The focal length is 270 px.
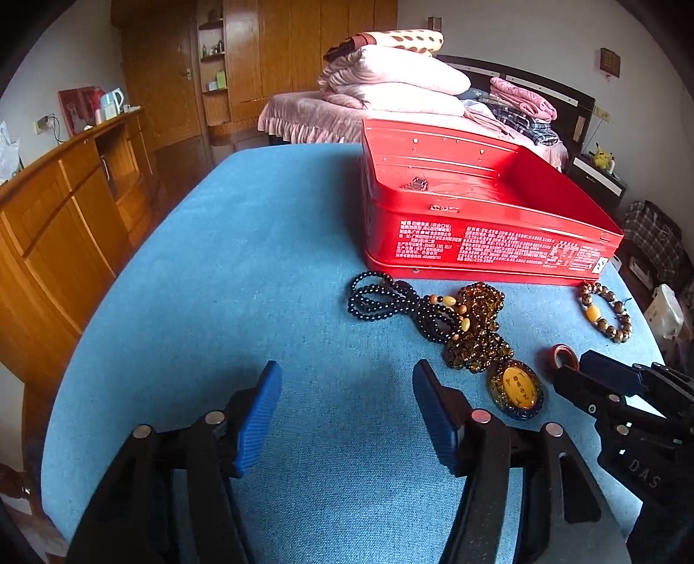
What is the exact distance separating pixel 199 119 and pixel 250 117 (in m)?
0.791

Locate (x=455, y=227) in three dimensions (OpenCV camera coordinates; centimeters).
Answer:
(6.8, -4.2, 15.3)

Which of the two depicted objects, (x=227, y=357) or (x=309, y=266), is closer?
(x=227, y=357)

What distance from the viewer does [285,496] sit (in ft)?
0.307

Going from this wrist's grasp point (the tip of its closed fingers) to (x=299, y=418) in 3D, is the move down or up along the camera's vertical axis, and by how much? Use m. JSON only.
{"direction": "down", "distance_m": 0.026}

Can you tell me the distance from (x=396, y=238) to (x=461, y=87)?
140.7 centimetres

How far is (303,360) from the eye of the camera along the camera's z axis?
143 millimetres

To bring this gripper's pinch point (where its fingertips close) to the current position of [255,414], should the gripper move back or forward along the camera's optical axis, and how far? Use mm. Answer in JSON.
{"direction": "back", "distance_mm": 50}

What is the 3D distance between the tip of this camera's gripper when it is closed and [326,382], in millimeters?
16

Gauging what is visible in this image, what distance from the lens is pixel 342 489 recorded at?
0.097 m

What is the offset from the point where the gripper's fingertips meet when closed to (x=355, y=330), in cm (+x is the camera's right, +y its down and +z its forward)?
(0.5, -1.4, 2.6)

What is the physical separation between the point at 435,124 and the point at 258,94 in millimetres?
2602

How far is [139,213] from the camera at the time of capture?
1.099 m

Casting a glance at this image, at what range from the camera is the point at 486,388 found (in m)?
0.130

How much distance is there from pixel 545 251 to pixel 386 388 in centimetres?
15.7

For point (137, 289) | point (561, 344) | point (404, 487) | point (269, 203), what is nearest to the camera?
point (404, 487)

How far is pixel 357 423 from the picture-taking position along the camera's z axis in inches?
4.72

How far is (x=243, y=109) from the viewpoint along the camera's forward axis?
2.403 m

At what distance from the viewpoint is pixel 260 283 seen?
0.595 feet

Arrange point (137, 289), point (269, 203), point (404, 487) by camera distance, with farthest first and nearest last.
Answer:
1. point (269, 203)
2. point (137, 289)
3. point (404, 487)

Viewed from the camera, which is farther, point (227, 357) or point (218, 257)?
point (218, 257)

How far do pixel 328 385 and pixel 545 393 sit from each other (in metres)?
0.133

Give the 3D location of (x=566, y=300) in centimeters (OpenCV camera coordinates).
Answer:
(19.2, 0.4, 17.5)

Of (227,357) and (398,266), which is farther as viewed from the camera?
(398,266)

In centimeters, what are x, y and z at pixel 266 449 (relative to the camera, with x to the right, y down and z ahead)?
(-3.8, 7.4, 10.9)

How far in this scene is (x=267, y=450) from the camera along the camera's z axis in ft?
0.356

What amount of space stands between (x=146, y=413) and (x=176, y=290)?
98mm
